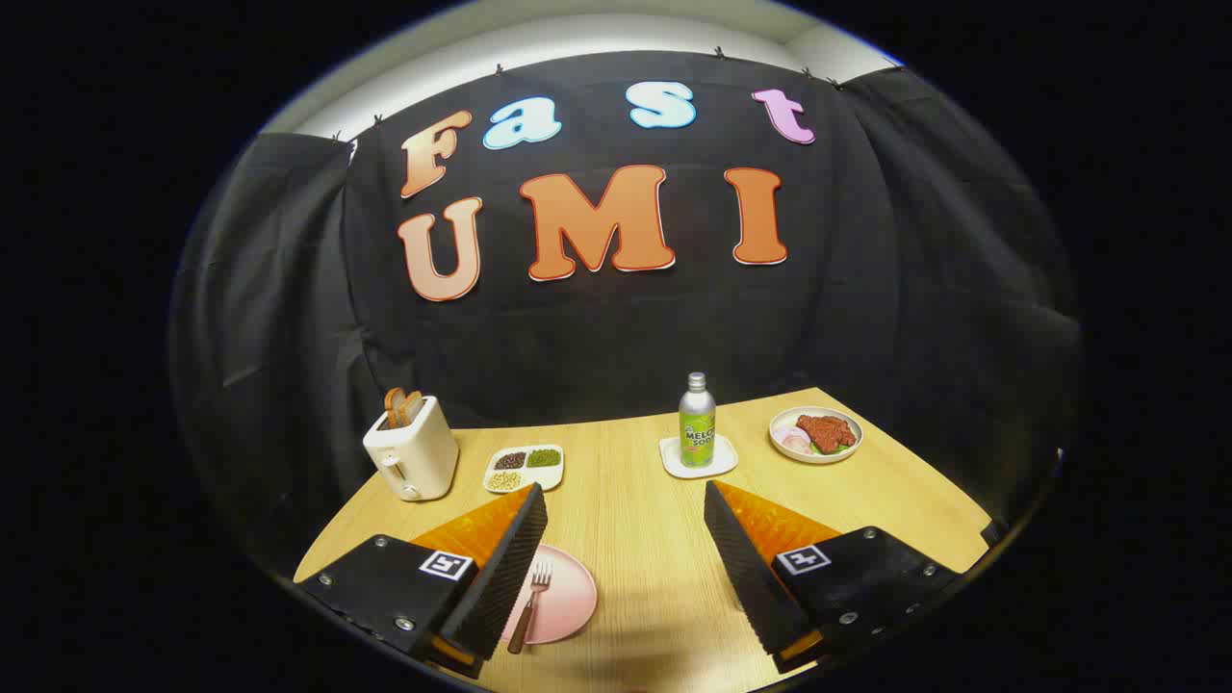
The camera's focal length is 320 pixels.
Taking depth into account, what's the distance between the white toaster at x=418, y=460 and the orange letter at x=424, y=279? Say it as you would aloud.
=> five hundred ninety millimetres
